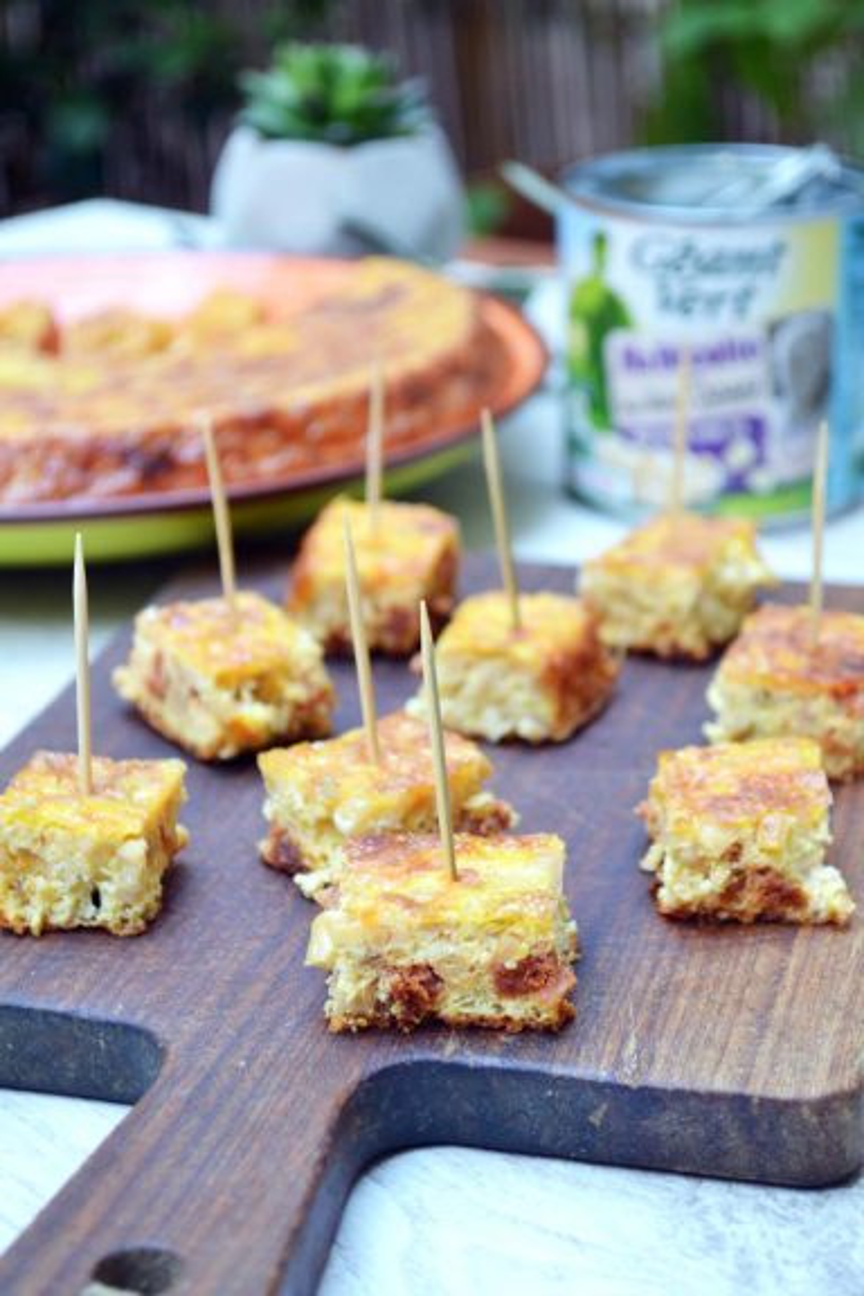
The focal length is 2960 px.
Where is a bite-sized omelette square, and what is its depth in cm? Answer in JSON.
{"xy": [448, 934], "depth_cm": 48.2}
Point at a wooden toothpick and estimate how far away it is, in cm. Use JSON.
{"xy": [437, 745], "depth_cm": 49.2}
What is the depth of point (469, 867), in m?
0.49
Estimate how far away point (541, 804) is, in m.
0.56
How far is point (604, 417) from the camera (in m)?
0.69
